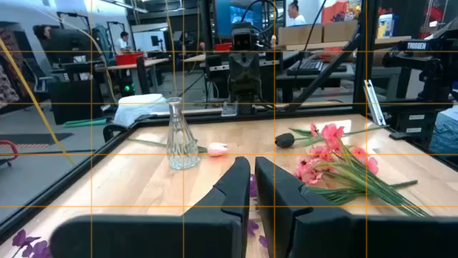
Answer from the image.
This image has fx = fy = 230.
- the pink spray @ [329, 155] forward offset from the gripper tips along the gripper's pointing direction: 28.8 cm.
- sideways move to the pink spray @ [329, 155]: Right 17.0 cm.
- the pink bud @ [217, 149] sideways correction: Left 4.1 cm.
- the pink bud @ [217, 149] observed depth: 52.3 cm.
